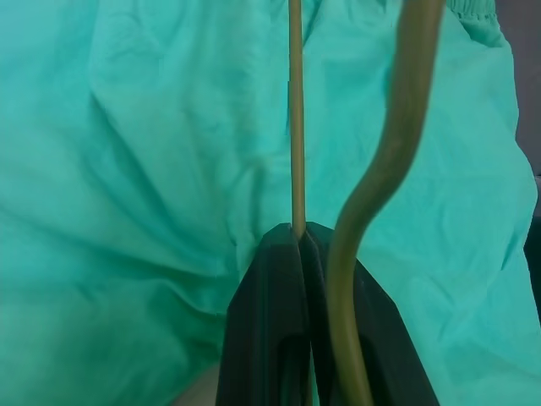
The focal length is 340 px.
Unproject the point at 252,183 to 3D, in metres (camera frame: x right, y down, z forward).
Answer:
(-0.007, -0.008, 0.124)

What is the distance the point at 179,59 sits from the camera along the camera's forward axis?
151 millimetres

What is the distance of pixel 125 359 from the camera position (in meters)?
0.10

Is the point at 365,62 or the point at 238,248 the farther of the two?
the point at 365,62

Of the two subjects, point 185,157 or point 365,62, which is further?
point 365,62

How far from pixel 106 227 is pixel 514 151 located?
0.20m

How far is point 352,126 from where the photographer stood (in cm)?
16.3

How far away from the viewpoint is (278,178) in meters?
0.13

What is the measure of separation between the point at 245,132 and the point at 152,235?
56mm

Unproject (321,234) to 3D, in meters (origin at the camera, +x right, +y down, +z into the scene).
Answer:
(0.012, 0.007, 0.082)

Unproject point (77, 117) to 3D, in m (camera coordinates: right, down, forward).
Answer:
(-0.077, -0.035, 0.131)

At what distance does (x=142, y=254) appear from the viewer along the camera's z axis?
11.0 centimetres

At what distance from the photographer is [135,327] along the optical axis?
0.10 meters

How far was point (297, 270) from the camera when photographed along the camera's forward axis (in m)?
0.07

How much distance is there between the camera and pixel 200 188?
0.12m

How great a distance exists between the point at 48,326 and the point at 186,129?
3.22 inches

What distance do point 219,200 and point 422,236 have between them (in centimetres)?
9.1

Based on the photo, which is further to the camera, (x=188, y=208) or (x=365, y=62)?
(x=365, y=62)

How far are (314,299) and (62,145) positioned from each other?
11.3 cm

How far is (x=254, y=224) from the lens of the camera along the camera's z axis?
4.53 inches
